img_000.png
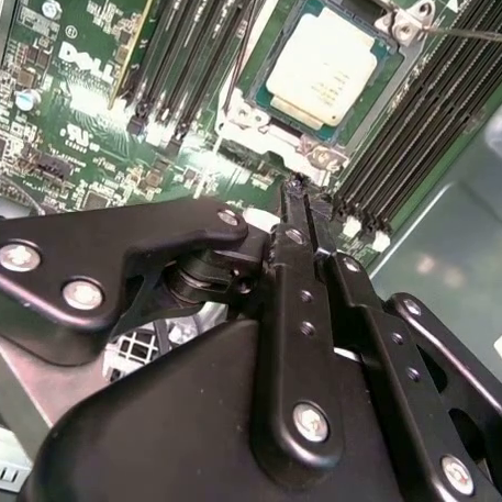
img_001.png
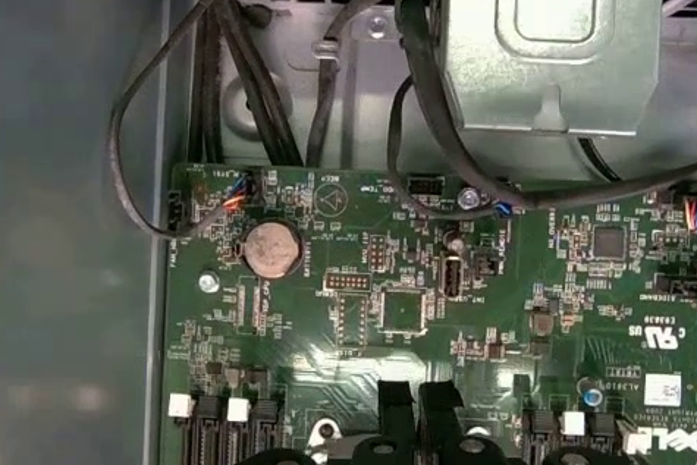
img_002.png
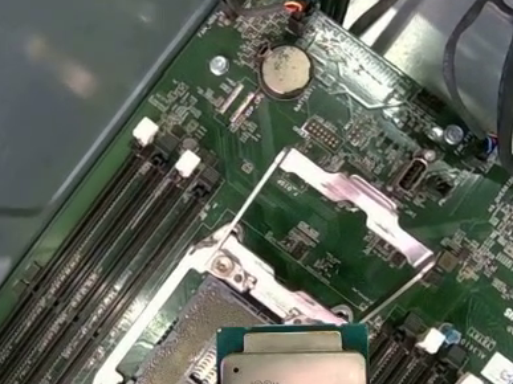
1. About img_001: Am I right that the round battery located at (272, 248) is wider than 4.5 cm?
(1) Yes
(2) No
2
